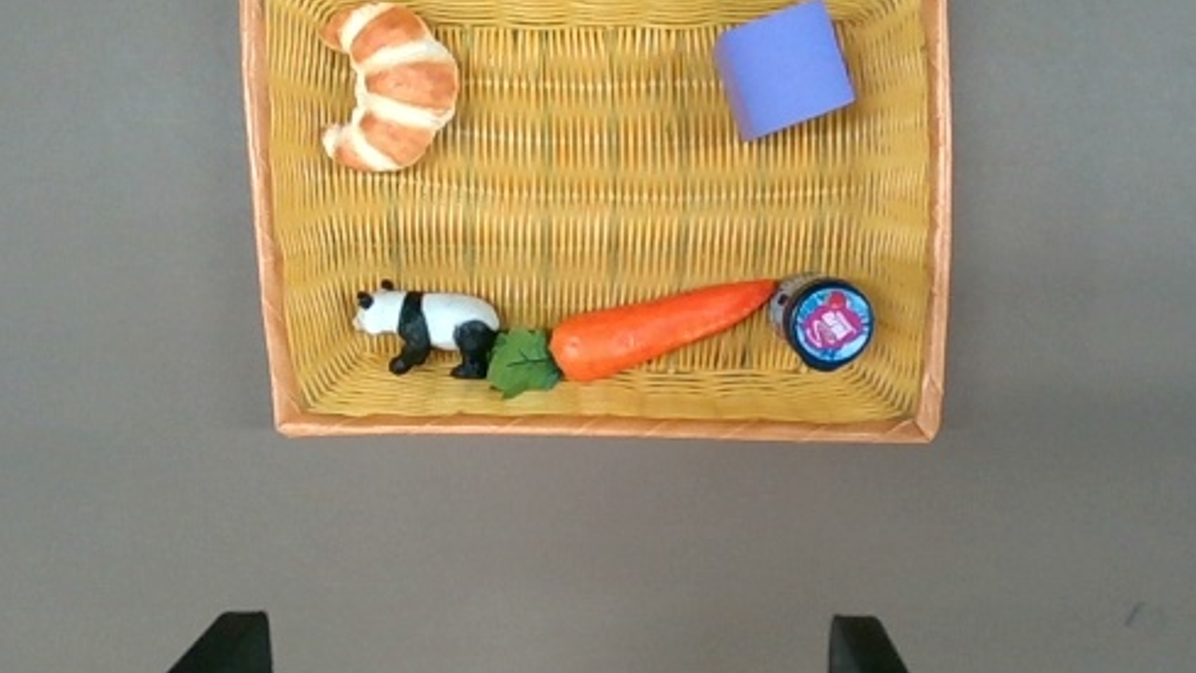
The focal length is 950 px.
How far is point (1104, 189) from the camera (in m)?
0.599
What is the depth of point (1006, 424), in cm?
62.0
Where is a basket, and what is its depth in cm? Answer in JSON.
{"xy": [588, 182], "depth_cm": 60.0}
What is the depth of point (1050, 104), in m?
0.592
